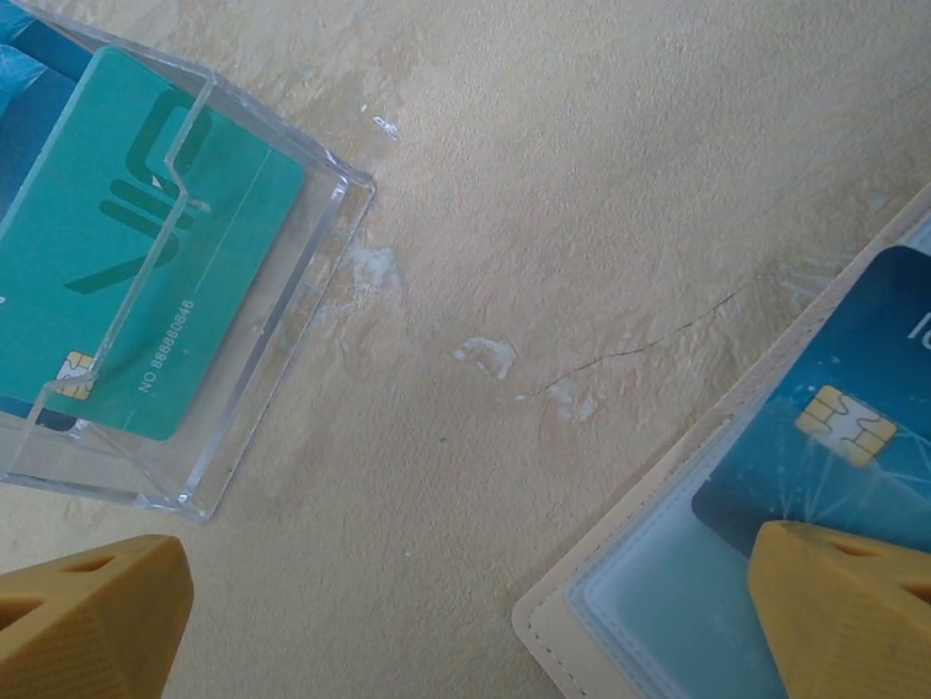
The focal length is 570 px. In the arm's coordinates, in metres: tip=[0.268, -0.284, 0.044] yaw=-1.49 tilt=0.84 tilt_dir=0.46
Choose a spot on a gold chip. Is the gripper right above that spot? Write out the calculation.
Gold chip: pixel (844, 425)
Where the gripper would land: (517, 548)
Gap right in the image ≈ 0.059 m
Gap up in the image ≈ 0.019 m
Image right, in the arm's axes = (cos(yaw), sin(yaw)) = (cos(-1.49), sin(-1.49)) = (0.081, -0.997)
Image up, in the arm's axes = (-sin(yaw), cos(yaw)) = (0.997, 0.081)
Move = gap right × image right + gap up × image up = 0.059 × (0.081, -0.997) + 0.019 × (0.997, 0.081) = (0.024, -0.057) m
New position = tip + move = (0.268, -0.284) + (0.024, -0.057) = (0.292, -0.341) m
Length of the move = √(0.024² + (-0.057)²) = 0.062 m
Lined up (within 0.02 m)? 0.062 ≥ 0.02, so no
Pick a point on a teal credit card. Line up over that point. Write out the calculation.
Teal credit card: pixel (131, 249)
Where the gripper would land: (517, 548)
Gap right in the image ≈ -0.090 m
Gap up in the image ≈ 0.069 m
Image right, in the arm's axes = (cos(yaw), sin(yaw)) = (cos(-1.49), sin(-1.49)) = (0.081, -0.997)
Image up, in the arm's axes = (-sin(yaw), cos(yaw)) = (0.997, 0.081)
Move = gap right × image right + gap up × image up = -0.090 × (0.081, -0.997) + 0.069 × (0.997, 0.081) = (0.062, 0.095) m
New position = tip + move = (0.268, -0.284) + (0.062, 0.095) = (0.330, -0.189) m
Length of the move = √(0.062² + 0.095²) = 0.113 m
Lined up before moving (within 0.02 m)? 0.113 ≥ 0.02, so no
